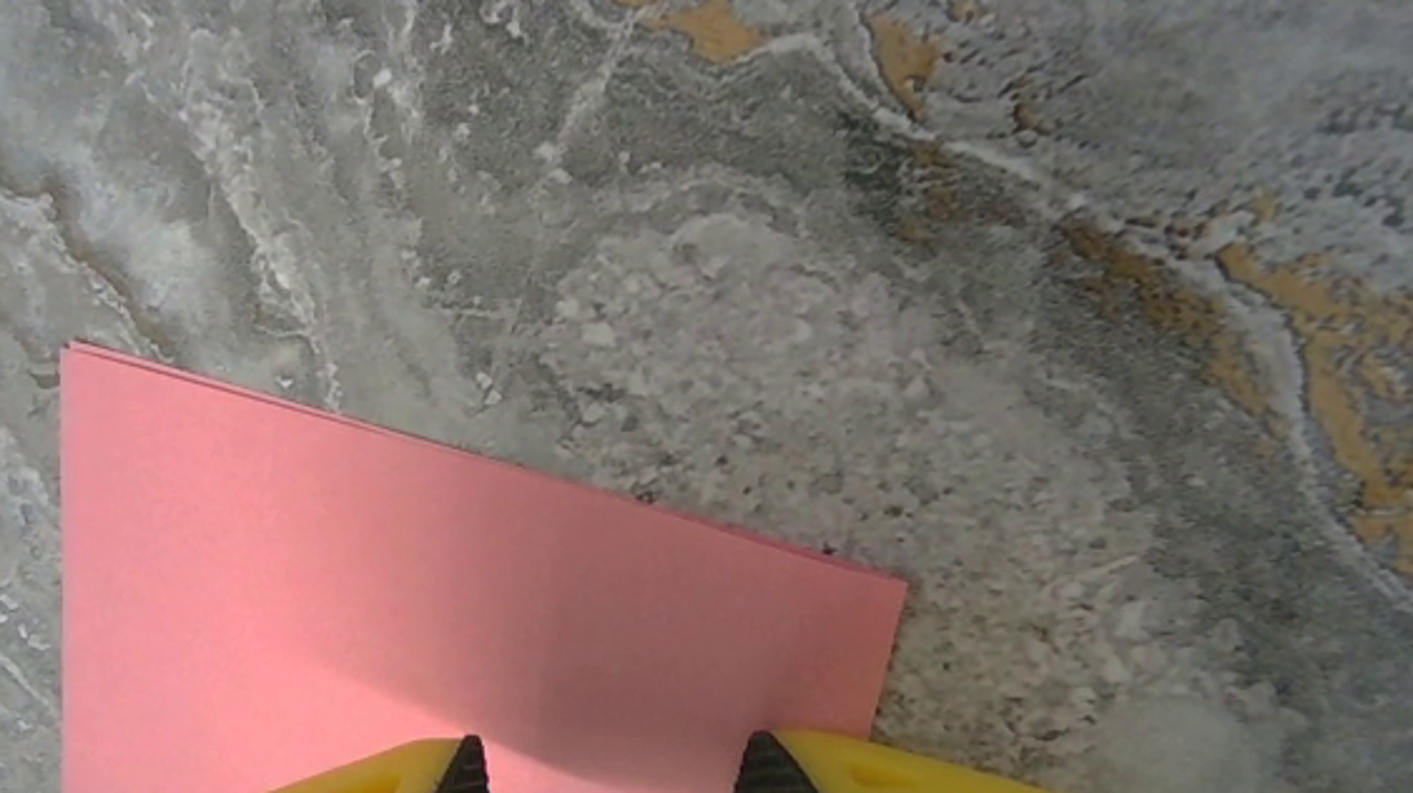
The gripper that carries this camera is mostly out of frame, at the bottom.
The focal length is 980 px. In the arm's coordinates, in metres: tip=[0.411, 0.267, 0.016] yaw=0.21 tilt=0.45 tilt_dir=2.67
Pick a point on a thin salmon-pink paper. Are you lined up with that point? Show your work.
Thin salmon-pink paper: at (307, 590)
Spot straight below the gripper: (637, 759)
Error right in the picture ≈ -0.038 m
Error up in the picture ≈ 0.013 m
Picture right, in the arm's axes = (cos(yaw), sin(yaw)) = (cos(0.21), sin(0.21)) = (0.978, 0.208)
Picture up, in the arm's axes = (-sin(yaw), cos(yaw)) = (-0.208, 0.978)
Move = error right × picture right + error up × picture up = -0.038 × (0.978, 0.208) + 0.013 × (-0.208, 0.978) = (-0.040, 0.005) m
Target = tip + move = (0.411, 0.267) + (-0.040, 0.005) = (0.371, 0.272) m
Distance to move = √((-0.040)² + 0.005²) = 0.040 m
Lined up (within 0.02 m)? 0.040 ≥ 0.02, so no
